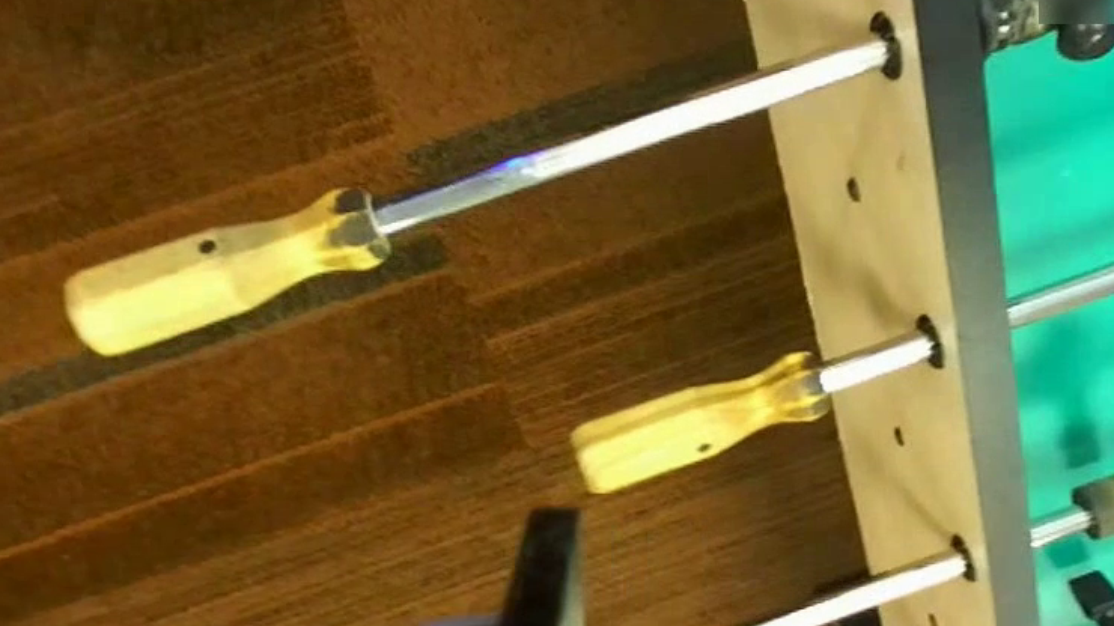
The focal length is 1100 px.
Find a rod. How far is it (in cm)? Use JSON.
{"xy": [816, 71], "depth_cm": 48.1}
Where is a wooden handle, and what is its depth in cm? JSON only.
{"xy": [181, 285], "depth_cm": 42.6}
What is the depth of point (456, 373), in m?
1.410
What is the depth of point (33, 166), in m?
1.181
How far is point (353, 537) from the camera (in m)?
1.506
